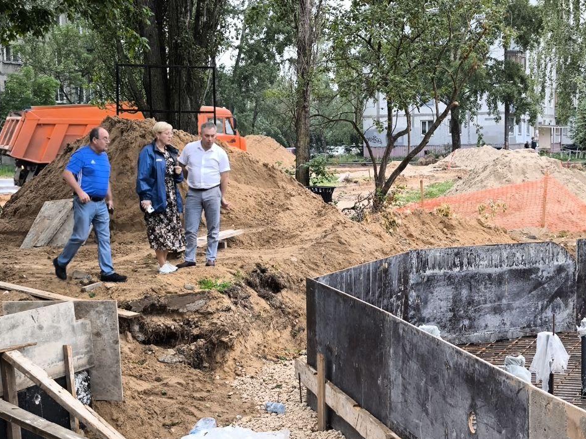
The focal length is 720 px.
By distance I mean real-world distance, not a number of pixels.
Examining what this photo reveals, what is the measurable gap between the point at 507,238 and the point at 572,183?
7.31 metres

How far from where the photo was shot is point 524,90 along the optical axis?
136ft

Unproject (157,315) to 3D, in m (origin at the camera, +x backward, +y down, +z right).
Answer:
(-7.16, 0.95, -1.34)

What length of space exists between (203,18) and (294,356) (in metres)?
7.57

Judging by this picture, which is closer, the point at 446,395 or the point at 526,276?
the point at 446,395

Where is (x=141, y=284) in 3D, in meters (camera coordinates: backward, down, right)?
(-7.46, 0.66, -1.56)

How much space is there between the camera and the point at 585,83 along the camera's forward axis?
22.4 metres

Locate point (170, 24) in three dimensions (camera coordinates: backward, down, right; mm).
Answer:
(-12828, -3451, -2165)

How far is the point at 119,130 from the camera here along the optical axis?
11.5 metres

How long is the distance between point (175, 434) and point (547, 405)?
331 centimetres

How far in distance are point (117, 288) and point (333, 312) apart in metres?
2.68

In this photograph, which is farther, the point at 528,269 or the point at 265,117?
the point at 265,117

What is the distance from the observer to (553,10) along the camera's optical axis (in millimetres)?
33026

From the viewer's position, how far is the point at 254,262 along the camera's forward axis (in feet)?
28.3

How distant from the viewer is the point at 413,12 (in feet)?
42.7

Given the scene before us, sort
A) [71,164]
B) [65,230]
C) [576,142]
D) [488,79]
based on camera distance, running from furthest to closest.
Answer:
1. [488,79]
2. [576,142]
3. [65,230]
4. [71,164]

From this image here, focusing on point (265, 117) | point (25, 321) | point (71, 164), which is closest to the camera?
point (25, 321)

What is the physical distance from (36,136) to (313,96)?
10.5 m

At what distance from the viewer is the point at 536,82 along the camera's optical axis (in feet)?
125

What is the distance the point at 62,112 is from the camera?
22.5 m

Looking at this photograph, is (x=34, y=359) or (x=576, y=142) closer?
(x=34, y=359)

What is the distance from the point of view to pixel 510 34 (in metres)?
13.4

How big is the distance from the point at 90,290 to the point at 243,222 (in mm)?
3929
